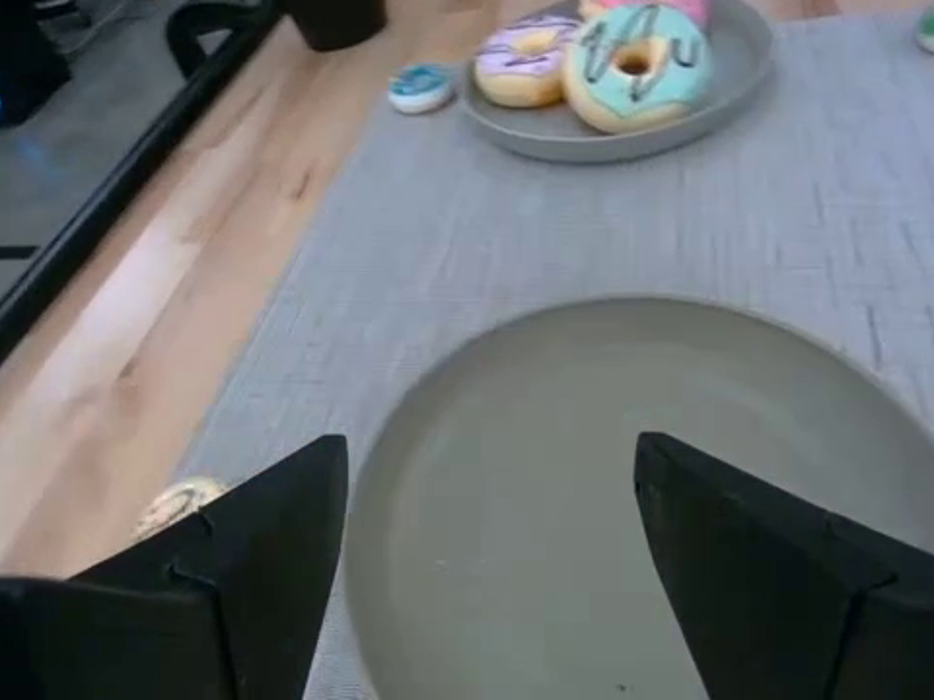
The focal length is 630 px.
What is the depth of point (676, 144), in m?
0.360
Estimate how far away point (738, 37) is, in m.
0.404
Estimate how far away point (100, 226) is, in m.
0.454
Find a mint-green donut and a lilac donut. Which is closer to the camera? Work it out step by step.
Mint-green donut: pixel (656, 30), depth ≈ 36.2 cm
Lilac donut: pixel (518, 61), depth ≈ 41.0 cm
Comparison: 36.2 < 41.0
Answer: mint-green donut
